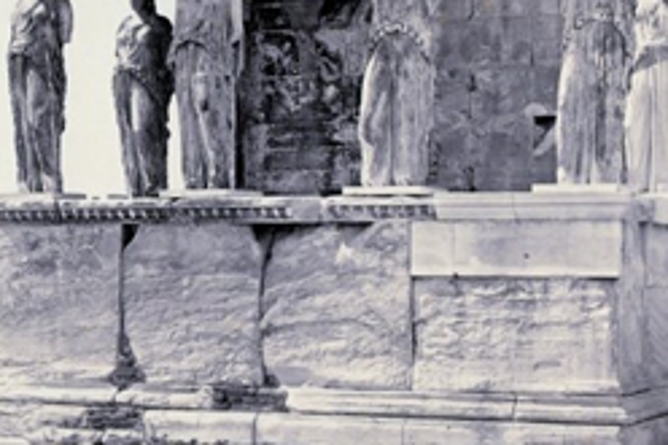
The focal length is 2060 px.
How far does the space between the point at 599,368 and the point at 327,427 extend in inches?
57.1

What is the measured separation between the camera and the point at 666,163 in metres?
11.1

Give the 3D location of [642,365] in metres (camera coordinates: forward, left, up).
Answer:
(10.54, -1.59, -0.74)

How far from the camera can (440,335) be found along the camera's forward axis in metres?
10.5

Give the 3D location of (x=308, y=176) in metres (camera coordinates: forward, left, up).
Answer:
(12.85, 0.16, 0.29)

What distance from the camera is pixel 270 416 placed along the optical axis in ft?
35.4

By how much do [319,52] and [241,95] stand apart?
1.88 feet

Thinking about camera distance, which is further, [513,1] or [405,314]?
[513,1]

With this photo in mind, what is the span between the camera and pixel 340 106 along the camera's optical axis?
12.8 metres

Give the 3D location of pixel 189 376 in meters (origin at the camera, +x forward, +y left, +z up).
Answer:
(11.14, 0.77, -0.82)

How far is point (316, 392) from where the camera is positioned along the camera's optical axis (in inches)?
423

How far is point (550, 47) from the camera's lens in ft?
41.4

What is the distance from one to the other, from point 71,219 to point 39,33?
3.62 ft

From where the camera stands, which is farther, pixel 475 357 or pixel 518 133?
pixel 518 133

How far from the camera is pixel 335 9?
41.9 feet

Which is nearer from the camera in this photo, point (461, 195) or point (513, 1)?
point (461, 195)

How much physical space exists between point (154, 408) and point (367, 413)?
4.19 feet

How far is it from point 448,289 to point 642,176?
1.25m

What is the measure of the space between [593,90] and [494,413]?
172 centimetres

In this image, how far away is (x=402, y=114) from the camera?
1077cm

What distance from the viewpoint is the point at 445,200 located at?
34.3ft
